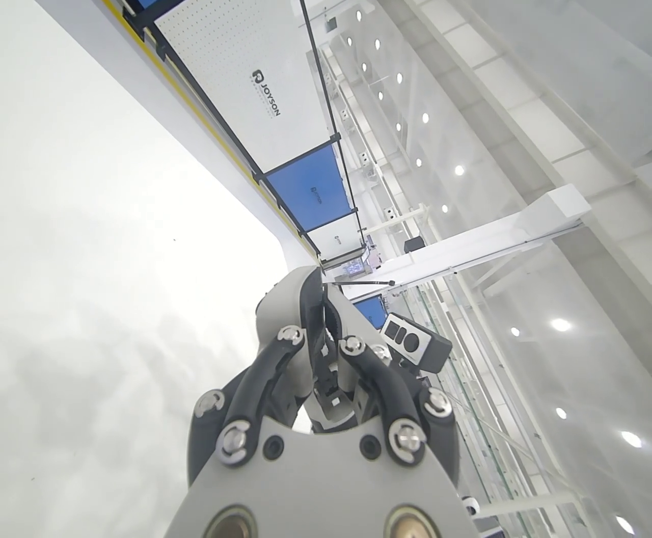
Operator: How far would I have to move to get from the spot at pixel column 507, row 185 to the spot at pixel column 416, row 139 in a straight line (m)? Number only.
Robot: 2.36
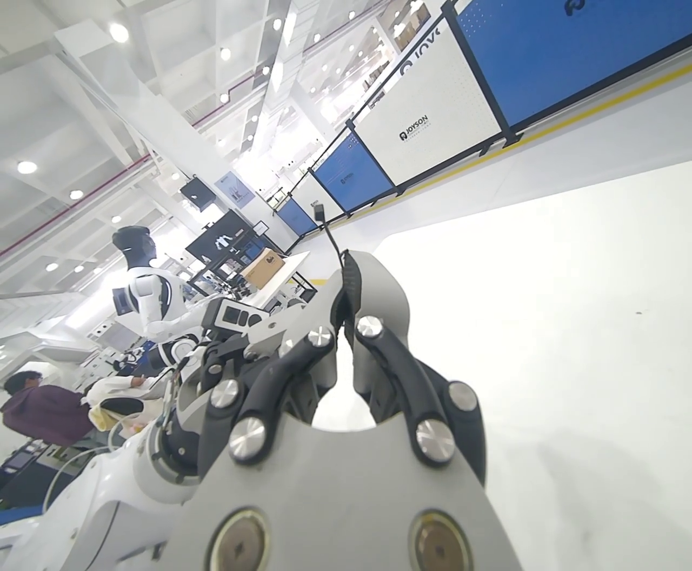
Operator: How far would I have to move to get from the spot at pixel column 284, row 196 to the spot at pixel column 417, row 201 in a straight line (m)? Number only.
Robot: 3.33
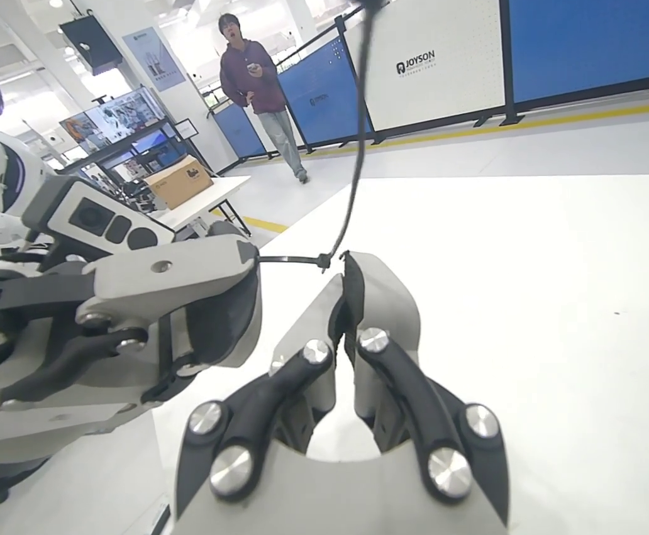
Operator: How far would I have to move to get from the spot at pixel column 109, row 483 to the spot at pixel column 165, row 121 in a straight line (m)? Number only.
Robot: 2.06
